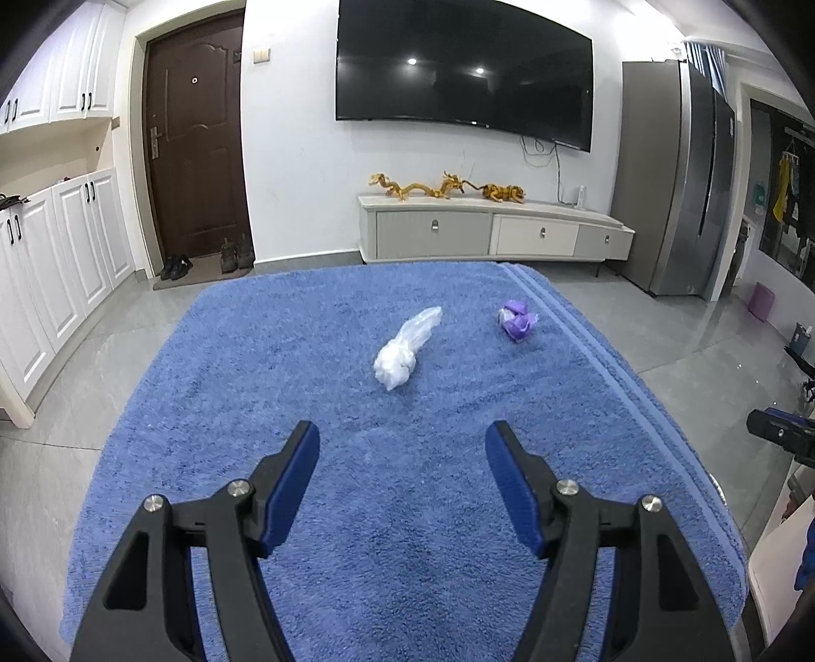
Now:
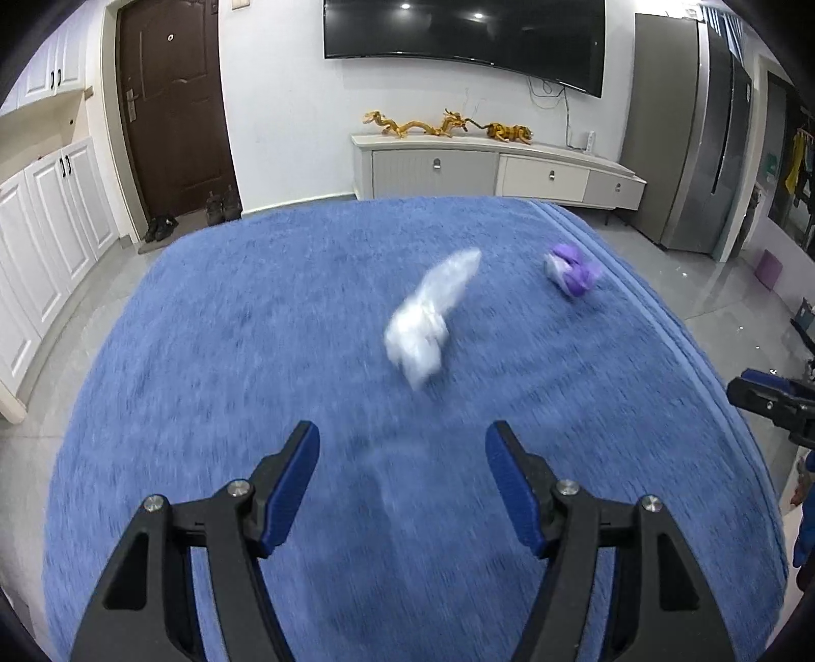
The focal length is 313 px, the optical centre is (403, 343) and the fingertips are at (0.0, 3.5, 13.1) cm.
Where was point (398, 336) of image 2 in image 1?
[381, 362]
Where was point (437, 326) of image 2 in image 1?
[409, 358]
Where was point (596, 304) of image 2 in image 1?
[537, 344]
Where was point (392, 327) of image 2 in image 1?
[379, 357]
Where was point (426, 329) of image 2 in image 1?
[400, 359]
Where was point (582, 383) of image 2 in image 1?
[514, 398]
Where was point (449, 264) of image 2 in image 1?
[419, 317]
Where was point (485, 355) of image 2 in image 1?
[443, 379]
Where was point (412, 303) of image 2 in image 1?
[393, 343]
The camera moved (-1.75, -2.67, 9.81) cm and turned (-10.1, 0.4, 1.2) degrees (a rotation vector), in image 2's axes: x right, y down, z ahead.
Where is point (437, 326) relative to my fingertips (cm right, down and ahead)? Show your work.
Match in image 1: (409, 358)
Lens distortion: small
Without the rotation = (409, 358) rotated by (10.1, -0.4, -1.2) degrees = (407, 302)
Disparity in x = 407 - 437 = -30 px
Pixels from centre = 407 - 403 = 4 px
Depth = (focal length * move right - pixels from centre * move ahead) / disparity = (313 * (-1.75) - 4 * 9.81) / (-30) = (-547.75 - 39.24) / (-30) = -586.99 / (-30) = 19.6 cm
Right of the camera = (x - centre x) * depth / focal length = (437 - 403) * 19.6 / 313 = 2.1 cm
Down from the camera = (y - centre y) * depth / focal length = (326 - 343) * 19.6 / 313 = -1.1 cm
From the fingertips = (right, down, depth) - fingertips = (2.1, -1.1, 19.6) - (0.0, 3.5, 13.1) = (2.1, -4.6, 6.5) cm
Between the fingers? no
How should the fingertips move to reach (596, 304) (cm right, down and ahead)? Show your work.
Match in image 1: (537, 344)
Lens distortion: too large to triangulate
Depth by eye: about 24.0 cm
Right of the camera: about 17.2 cm
Down from the camera: about -3.4 cm
From the fingertips = (right, down, depth) - fingertips = (17.2, -3.4, 24.0) - (0.0, 3.5, 13.1) = (17.2, -6.9, 10.9) cm
Between the fingers? no
